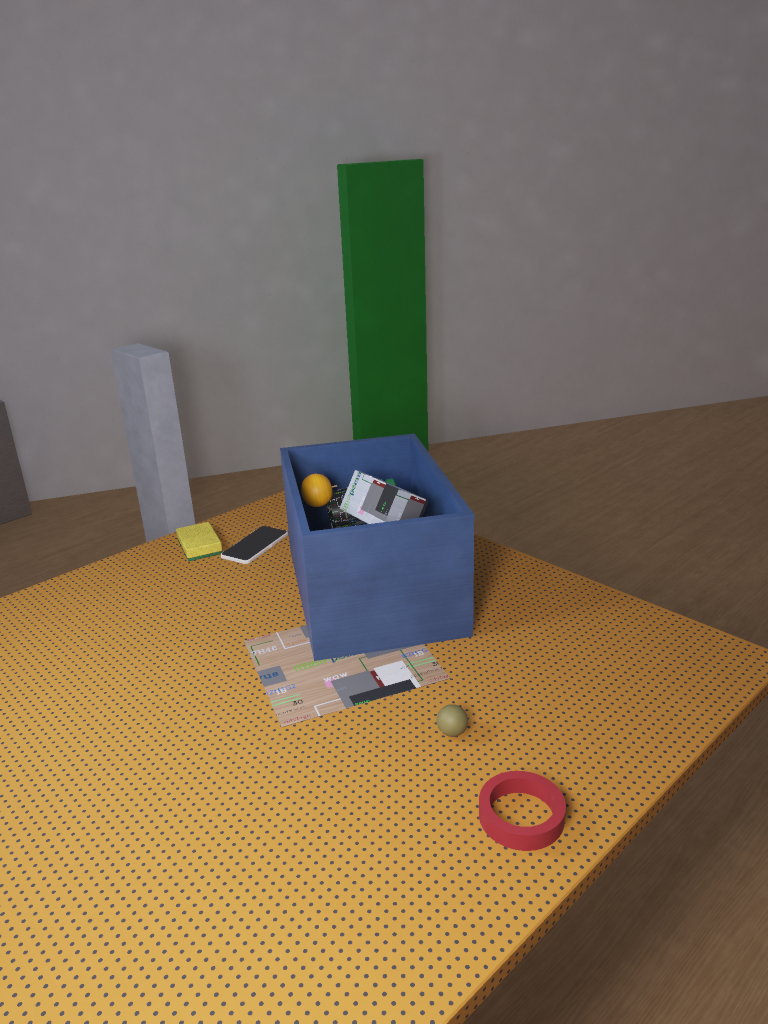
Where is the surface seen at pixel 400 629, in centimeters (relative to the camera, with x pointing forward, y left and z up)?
(125.7, -2.6, -18.6)

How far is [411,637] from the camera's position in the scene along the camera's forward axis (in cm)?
126.7

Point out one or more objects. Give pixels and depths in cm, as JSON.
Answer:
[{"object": "ball", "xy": [452, 720], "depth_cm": 105.6}]

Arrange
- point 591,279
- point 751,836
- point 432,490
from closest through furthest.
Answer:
1. point 432,490
2. point 751,836
3. point 591,279

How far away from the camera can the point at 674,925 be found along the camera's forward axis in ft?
5.327

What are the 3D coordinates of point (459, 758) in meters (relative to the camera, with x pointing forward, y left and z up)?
(1.041, -0.099, -0.323)

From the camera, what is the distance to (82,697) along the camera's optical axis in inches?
46.82

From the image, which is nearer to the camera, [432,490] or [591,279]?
[432,490]

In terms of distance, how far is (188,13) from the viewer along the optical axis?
10.357ft

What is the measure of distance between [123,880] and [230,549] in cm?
77.7

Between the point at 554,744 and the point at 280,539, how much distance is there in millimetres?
764

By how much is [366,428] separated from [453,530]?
2.372 meters

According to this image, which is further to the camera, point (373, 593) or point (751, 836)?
point (751, 836)

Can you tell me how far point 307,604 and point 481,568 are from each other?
1.304ft

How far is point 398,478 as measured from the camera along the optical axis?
1555mm

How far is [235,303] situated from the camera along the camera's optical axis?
11.983ft

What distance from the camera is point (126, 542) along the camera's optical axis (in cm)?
331.0

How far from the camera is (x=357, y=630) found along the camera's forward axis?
1.241 m
